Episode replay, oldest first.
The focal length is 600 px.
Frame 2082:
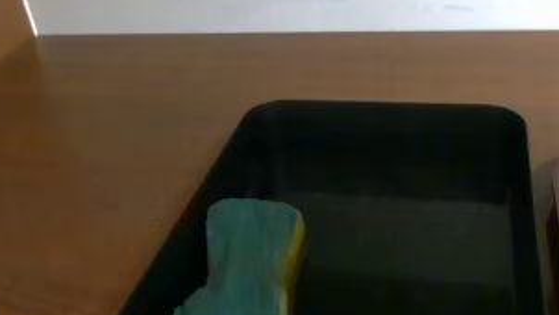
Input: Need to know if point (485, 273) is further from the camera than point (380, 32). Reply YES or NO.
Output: NO.
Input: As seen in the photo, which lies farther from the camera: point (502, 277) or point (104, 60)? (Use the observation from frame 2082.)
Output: Point (104, 60).
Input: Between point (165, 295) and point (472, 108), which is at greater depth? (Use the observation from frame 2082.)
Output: Point (472, 108).
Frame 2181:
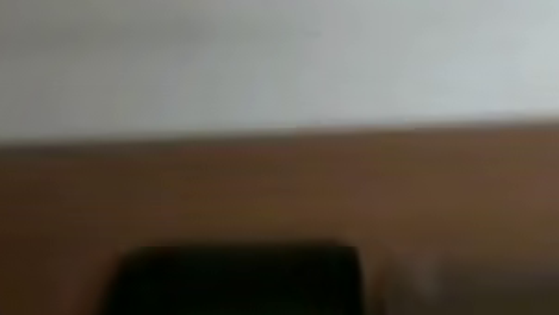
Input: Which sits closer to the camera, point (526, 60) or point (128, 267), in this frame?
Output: Point (128, 267).
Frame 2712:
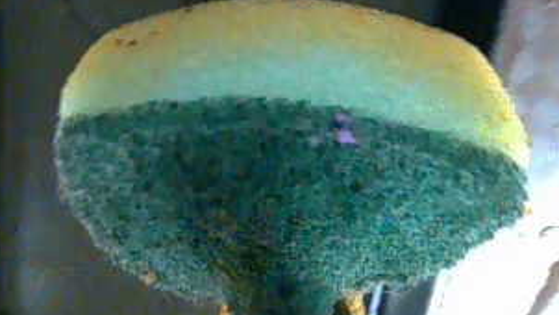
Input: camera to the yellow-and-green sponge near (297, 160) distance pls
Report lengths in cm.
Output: Roughly 7.1cm.
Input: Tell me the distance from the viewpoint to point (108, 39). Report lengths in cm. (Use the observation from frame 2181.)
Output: Roughly 61.6cm.
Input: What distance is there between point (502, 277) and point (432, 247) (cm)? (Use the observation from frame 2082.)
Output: Roughly 4.2cm.
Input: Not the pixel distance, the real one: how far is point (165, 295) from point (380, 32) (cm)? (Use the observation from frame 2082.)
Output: Roughly 39.5cm.
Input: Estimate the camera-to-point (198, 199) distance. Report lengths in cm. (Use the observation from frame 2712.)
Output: Roughly 7.6cm.
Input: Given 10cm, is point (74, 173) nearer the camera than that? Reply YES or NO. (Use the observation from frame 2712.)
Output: YES.
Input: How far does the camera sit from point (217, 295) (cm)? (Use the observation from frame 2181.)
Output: Roughly 48.4cm.
